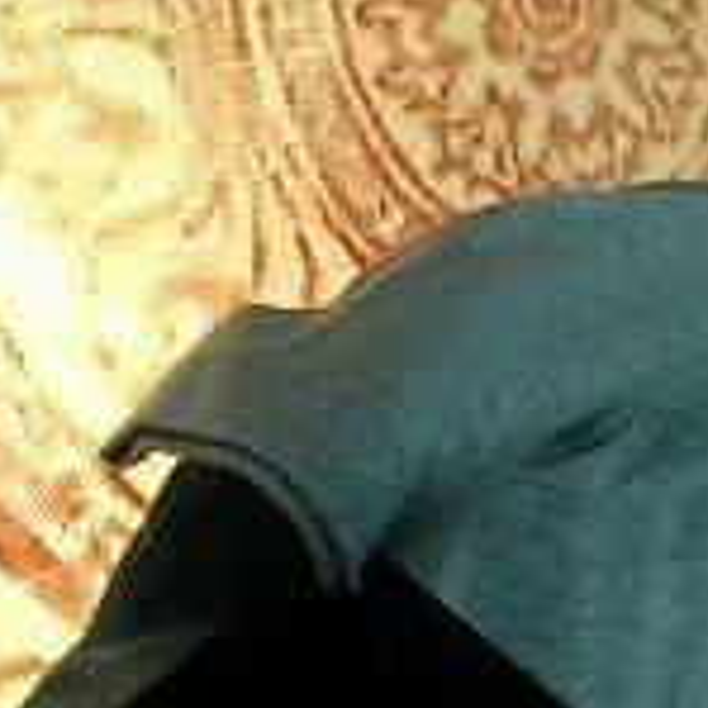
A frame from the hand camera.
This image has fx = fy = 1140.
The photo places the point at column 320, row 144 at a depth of 289 mm.
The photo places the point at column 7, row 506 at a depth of 252 mm.
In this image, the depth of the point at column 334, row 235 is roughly 291 mm.
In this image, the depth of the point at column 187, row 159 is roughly 271 mm.
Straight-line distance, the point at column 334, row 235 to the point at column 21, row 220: 78 mm.
